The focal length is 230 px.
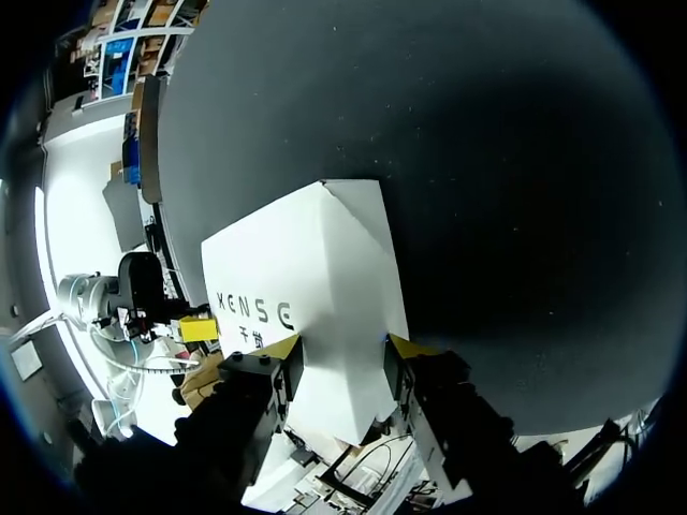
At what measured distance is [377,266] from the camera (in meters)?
0.104

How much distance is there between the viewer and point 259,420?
48 millimetres

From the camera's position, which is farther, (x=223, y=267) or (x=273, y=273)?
(x=223, y=267)

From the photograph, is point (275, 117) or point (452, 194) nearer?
point (452, 194)

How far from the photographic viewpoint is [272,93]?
0.447 ft

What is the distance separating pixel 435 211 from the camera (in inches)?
3.91

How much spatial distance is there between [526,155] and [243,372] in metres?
0.140

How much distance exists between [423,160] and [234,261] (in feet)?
0.443

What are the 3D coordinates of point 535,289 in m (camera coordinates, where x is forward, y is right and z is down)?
(0.077, 0.088, 0.015)

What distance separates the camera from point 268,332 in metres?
0.129

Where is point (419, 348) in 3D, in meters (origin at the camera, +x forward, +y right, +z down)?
(0.087, 0.031, 0.038)

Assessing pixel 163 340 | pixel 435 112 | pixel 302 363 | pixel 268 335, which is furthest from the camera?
pixel 163 340

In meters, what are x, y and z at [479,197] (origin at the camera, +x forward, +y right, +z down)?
(0.085, 0.059, -0.026)

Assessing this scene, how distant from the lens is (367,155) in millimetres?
111

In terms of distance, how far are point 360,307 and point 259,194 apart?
13.7 centimetres

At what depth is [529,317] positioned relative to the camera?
81mm

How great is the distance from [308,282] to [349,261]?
2.0cm

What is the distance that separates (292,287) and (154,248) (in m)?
1.395

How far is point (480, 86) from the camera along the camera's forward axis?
6.4 cm

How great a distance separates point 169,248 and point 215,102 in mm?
1188

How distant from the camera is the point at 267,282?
12.0 cm

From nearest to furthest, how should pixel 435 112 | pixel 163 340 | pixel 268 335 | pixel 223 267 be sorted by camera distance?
pixel 435 112, pixel 268 335, pixel 223 267, pixel 163 340

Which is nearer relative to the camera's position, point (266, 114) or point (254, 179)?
point (266, 114)
